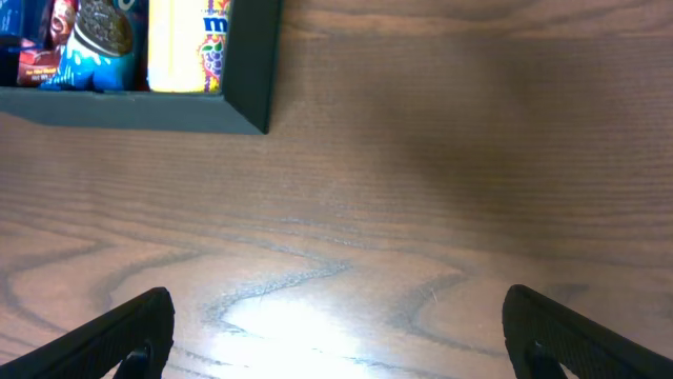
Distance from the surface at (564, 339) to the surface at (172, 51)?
roughly 217 millimeters

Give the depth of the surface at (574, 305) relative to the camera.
roughly 226 millimeters

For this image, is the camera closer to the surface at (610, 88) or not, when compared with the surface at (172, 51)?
no

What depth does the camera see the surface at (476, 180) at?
roughly 246 millimeters

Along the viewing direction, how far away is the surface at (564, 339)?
roughly 69 millimeters

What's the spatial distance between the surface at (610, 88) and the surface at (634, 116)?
roughly 25 millimeters

